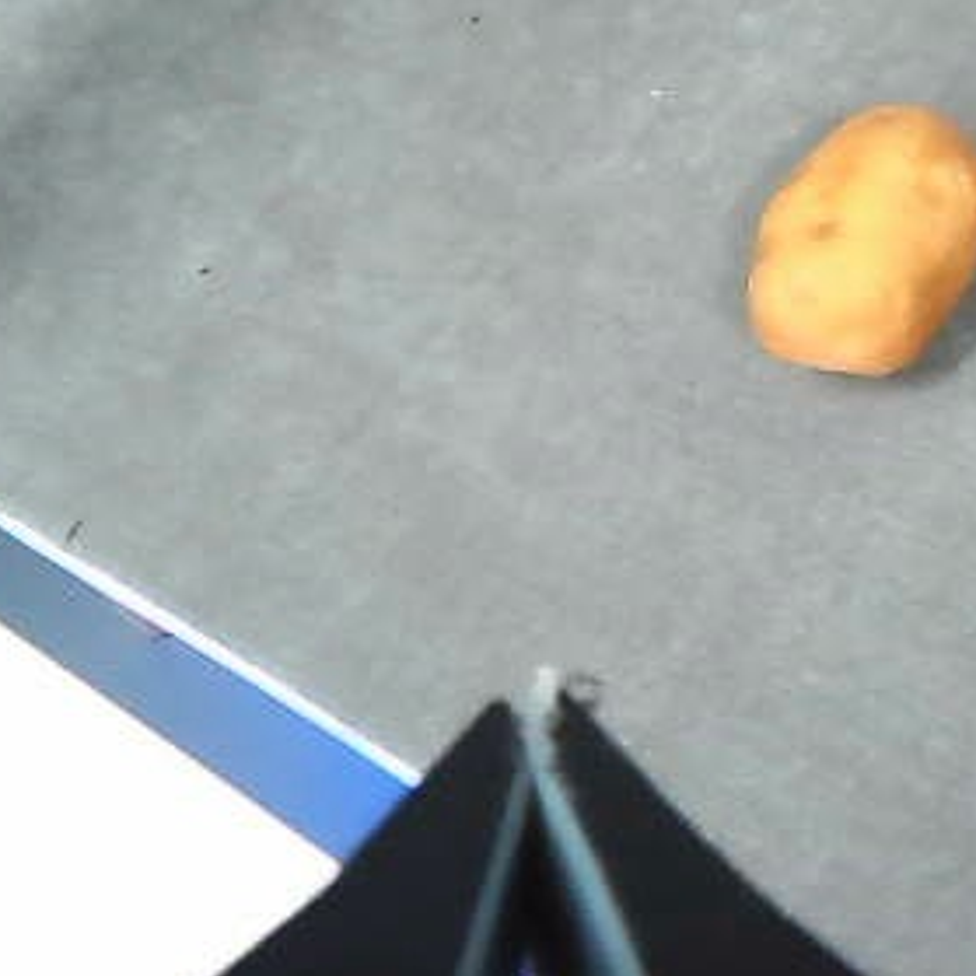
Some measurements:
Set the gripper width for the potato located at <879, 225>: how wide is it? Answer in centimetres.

6.0 centimetres

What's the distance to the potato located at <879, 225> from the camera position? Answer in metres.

0.445 metres

